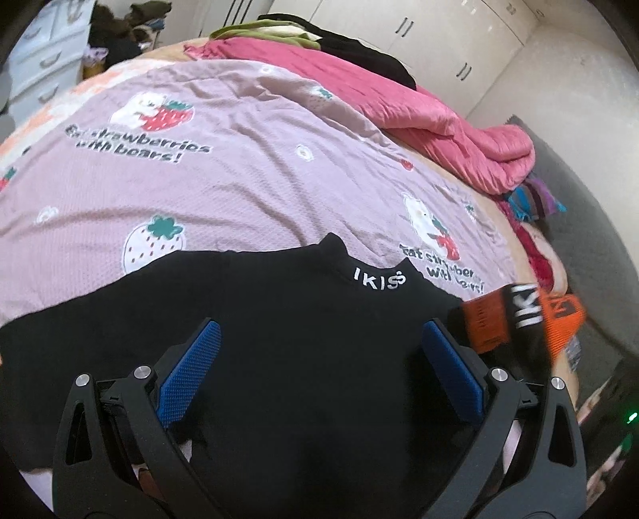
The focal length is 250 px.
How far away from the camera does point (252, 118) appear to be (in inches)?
14.39

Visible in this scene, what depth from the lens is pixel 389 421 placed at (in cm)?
19.3

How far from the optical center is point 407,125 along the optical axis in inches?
27.51

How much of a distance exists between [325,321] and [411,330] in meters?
0.12

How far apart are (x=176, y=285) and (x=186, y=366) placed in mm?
115

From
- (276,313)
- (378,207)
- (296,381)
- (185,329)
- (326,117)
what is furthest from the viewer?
(326,117)

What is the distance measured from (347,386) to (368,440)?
5.9 cm

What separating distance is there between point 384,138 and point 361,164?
0.799 feet

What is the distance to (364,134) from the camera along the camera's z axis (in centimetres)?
58.3

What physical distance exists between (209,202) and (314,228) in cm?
13.0

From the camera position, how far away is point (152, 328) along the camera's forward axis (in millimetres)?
147

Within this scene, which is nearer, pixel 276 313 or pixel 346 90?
pixel 276 313

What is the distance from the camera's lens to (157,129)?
0.27 metres

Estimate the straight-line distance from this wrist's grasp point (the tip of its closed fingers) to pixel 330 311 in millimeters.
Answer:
116

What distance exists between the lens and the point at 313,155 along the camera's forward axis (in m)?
0.40

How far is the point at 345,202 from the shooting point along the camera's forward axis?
37.1 centimetres

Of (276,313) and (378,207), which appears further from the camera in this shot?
(378,207)

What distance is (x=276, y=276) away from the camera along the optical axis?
0.23m

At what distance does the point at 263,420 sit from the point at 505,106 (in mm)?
2957

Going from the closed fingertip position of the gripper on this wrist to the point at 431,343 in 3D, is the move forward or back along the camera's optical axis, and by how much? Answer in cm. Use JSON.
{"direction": "back", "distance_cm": 3.1}

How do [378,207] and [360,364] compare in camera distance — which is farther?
[378,207]

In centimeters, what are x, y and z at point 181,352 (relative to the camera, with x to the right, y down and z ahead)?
(-5.3, 3.8, 7.9)

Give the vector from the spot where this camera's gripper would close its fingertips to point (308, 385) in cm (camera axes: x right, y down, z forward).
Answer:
(-0.9, 7.4, 5.4)

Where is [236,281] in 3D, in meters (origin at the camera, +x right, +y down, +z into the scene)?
(-0.072, 0.024, 0.205)

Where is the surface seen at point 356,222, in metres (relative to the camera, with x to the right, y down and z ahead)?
(0.055, -0.046, 0.356)

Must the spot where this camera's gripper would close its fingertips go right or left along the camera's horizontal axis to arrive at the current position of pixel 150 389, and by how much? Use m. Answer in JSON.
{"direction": "left", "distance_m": 0.056}

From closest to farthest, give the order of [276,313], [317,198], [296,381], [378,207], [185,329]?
[185,329]
[296,381]
[276,313]
[317,198]
[378,207]
